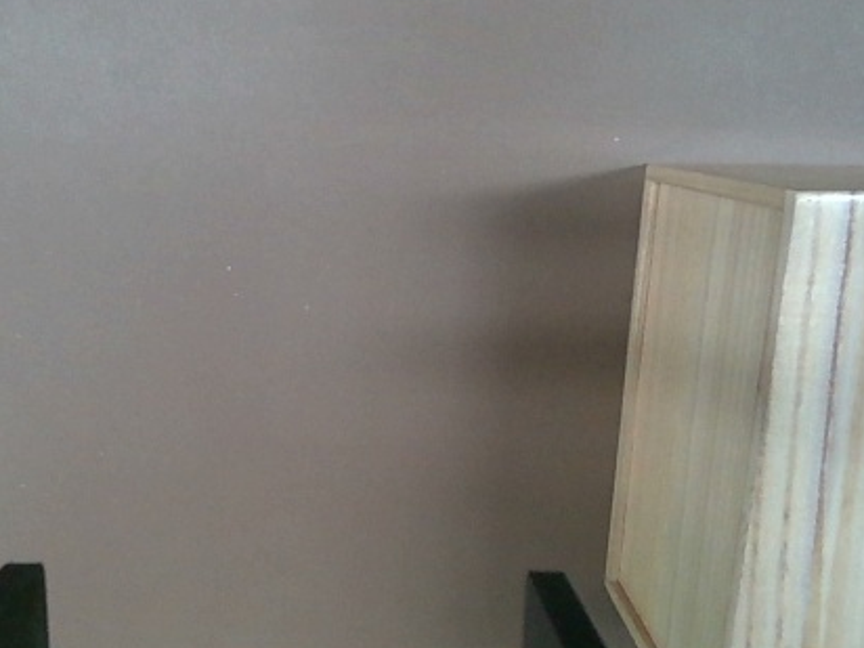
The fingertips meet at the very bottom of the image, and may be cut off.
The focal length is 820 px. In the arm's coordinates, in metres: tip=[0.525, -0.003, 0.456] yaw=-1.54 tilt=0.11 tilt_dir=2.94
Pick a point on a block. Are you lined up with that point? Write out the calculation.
Block: at (804, 558)
Where the gripper would land: (339, 274)
Gap right in the picture ~ 0.253 m
Gap up in the picture ~ -0.129 m
Picture right, in the arm's axes = (cos(yaw), sin(yaw)) = (cos(-1.54), sin(-1.54)) = (0.031, -1.000)
Picture up, in the arm's axes = (-sin(yaw), cos(yaw)) = (1.000, 0.031)
Move = gap right * picture right + gap up * picture up = 0.253 * (0.031, -1.000) + (-0.129) * (1.000, 0.031) = (-0.121, -0.257) m
New position = tip + move = (0.525, -0.003) + (-0.121, -0.257) = (0.404, -0.260) m
Distance to move = sqrt((-0.121)**2 + (-0.257)**2) = 0.284 m
Lined up (within 0.02 m)? 0.284 >= 0.02, so no
